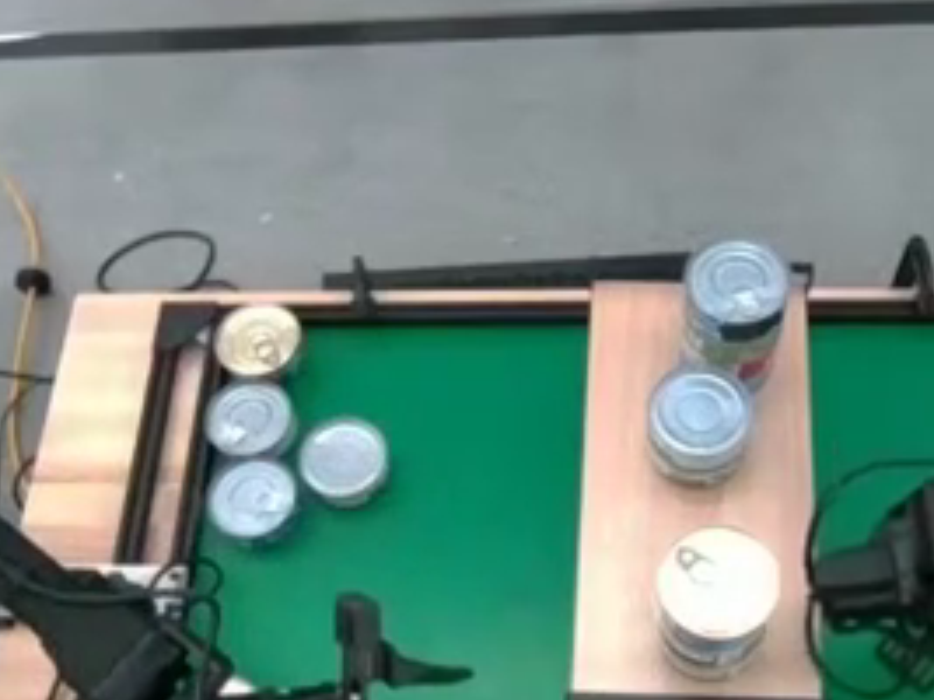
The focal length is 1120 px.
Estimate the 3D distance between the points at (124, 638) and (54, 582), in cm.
5.6
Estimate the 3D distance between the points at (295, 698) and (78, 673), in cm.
13.7
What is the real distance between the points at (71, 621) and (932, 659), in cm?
62.1
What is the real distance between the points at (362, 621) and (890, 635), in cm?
41.6
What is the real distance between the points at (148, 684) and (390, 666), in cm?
15.6
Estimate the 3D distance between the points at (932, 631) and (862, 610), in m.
0.117
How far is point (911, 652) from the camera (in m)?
0.885
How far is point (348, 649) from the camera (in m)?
0.762
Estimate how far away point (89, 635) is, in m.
0.704
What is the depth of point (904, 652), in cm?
88.7
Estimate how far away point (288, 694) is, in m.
0.763
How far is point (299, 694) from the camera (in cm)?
76.5
